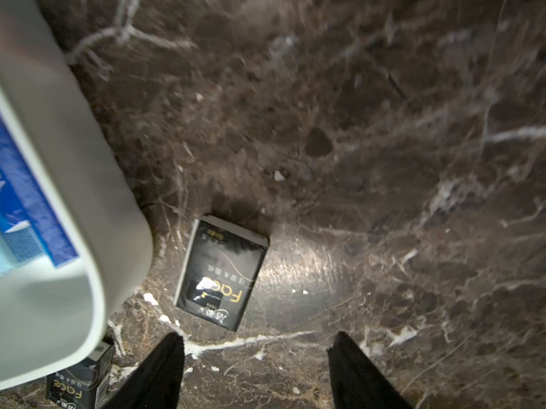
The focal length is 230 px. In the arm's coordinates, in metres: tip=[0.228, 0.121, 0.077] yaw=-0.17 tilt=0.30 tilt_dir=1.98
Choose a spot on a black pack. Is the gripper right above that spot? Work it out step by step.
Black pack: pixel (221, 273)
Going straight down, the gripper lands at: (271, 265)
Gap right in the picture ~ -0.029 m
Gap up in the picture ~ 0.003 m
Picture right, in the arm's axes = (cos(yaw), sin(yaw)) = (cos(-0.17), sin(-0.17)) = (0.986, -0.169)
Picture up, in the arm's axes = (-sin(yaw), cos(yaw)) = (0.169, 0.986)
Move = gap right * picture right + gap up * picture up = -0.029 * (0.986, -0.169) + 0.003 * (0.169, 0.986) = (-0.028, 0.008) m
Target = tip + move = (0.228, 0.121) + (-0.028, 0.008) = (0.200, 0.129) m
Distance to move = sqrt((-0.028)**2 + 0.008**2) = 0.029 m
Lined up (within 0.02 m)? 0.029 >= 0.02, so no
